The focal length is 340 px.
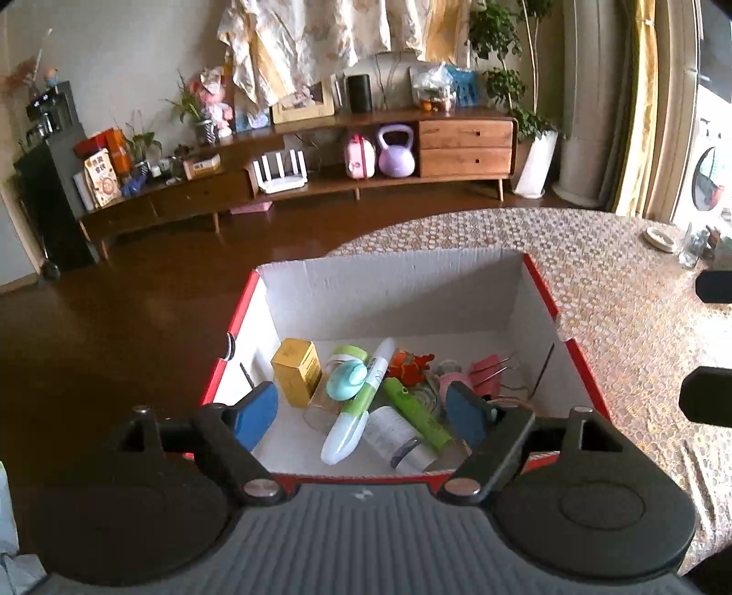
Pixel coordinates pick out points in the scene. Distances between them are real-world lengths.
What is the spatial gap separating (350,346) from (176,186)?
1.634m

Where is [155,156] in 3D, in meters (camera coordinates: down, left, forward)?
(-0.896, 1.251, 1.659)

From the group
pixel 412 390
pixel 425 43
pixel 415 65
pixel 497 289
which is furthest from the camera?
pixel 415 65

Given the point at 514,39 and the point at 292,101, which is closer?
the point at 514,39

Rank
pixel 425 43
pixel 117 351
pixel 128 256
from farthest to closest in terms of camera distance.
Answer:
pixel 128 256 > pixel 425 43 > pixel 117 351

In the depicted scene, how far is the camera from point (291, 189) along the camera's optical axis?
1.670 metres

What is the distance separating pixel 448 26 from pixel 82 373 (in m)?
2.364

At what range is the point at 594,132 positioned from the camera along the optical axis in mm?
1346

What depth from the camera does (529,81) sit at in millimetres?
1391

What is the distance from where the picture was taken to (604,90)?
1164 mm

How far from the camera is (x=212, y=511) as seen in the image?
48 millimetres

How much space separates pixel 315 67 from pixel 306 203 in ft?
2.541

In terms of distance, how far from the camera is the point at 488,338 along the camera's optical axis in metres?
0.372

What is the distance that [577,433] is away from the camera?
71mm

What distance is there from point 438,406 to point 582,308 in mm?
261

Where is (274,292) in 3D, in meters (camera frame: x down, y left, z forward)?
(-0.013, 0.093, 0.354)

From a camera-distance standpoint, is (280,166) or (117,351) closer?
(117,351)

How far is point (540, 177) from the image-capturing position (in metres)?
1.635

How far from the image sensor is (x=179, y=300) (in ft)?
4.445

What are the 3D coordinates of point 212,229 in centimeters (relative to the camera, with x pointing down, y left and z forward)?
(-42.3, 84.7, 177.8)

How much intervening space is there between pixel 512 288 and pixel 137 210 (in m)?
1.917

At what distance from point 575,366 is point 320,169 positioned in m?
1.820

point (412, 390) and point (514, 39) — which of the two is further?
point (514, 39)
